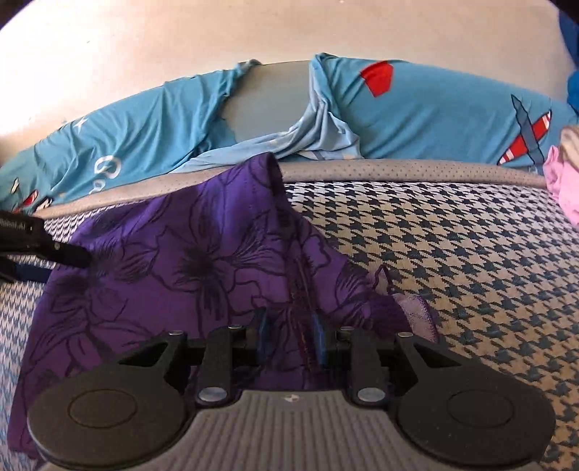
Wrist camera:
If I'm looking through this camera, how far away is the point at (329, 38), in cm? 34.7 cm
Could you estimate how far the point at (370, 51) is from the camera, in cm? 35.4 cm
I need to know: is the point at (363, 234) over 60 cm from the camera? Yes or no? no
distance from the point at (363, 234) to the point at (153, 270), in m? 0.187 m
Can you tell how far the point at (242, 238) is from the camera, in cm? 20.0 cm
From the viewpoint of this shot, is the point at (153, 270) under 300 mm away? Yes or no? yes
